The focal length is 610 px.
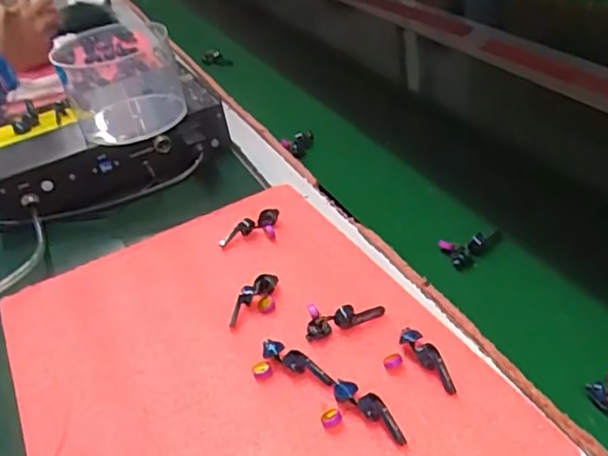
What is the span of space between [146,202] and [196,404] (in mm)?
253

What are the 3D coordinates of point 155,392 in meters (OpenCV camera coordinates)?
(-0.095, 0.105, 0.390)

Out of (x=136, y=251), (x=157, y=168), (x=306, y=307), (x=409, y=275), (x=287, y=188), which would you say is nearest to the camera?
(x=306, y=307)

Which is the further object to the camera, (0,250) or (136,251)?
(0,250)

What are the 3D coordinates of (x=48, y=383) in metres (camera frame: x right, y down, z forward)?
(-0.173, 0.105, 0.413)

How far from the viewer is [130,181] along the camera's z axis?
1.982 feet

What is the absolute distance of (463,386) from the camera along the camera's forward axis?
1.154 feet

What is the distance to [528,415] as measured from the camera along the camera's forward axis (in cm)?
33.4

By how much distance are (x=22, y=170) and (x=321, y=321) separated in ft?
1.17

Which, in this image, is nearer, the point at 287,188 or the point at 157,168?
the point at 287,188

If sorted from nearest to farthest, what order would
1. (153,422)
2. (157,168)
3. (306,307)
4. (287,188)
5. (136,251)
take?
(153,422)
(306,307)
(136,251)
(287,188)
(157,168)

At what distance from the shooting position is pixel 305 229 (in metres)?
0.52

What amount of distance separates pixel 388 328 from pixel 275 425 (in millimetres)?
98

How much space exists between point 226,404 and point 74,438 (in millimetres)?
95

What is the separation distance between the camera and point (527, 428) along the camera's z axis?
32.6cm

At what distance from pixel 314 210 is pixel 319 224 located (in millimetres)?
27

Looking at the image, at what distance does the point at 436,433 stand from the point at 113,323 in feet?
0.81

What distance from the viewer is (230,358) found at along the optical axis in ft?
1.33

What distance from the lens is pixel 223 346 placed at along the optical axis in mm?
416

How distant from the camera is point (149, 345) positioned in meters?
0.43

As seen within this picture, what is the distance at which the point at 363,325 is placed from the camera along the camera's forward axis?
405 mm

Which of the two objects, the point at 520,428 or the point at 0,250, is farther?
the point at 0,250

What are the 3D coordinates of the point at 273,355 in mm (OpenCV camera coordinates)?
(-19, 81, 389)
